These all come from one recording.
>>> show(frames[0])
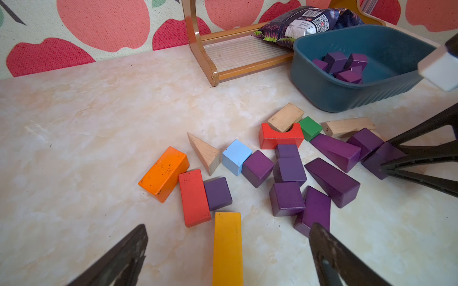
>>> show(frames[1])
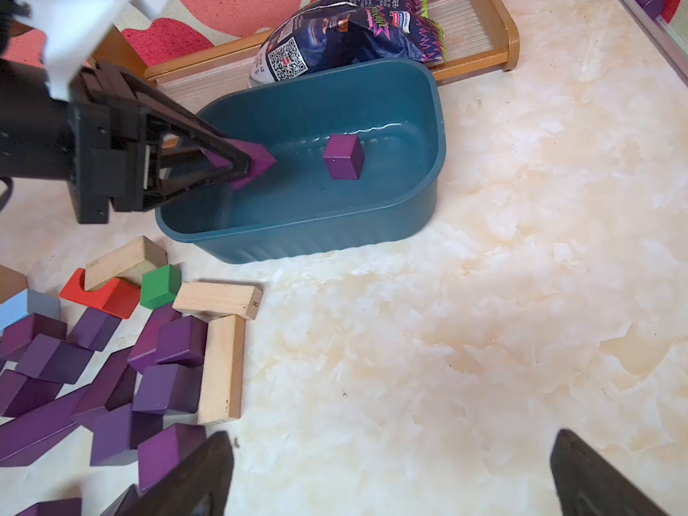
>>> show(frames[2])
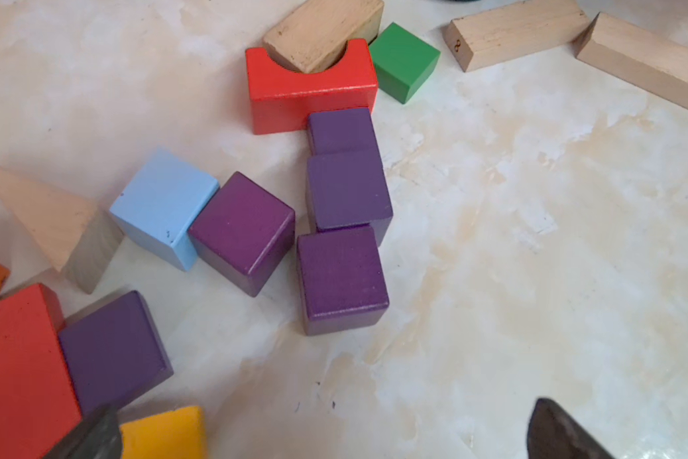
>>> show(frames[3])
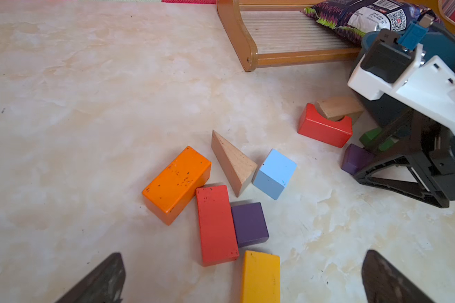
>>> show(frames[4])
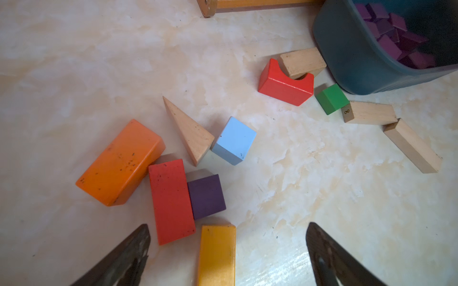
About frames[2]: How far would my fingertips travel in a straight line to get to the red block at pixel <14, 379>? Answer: 4.6 inches
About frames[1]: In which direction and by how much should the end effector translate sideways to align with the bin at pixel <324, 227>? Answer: left: 2.0 inches
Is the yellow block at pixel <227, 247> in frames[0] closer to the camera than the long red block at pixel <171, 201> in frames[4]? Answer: nope
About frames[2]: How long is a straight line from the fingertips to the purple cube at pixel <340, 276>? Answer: 2.5 inches
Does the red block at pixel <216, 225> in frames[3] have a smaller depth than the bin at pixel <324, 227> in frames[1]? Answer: yep
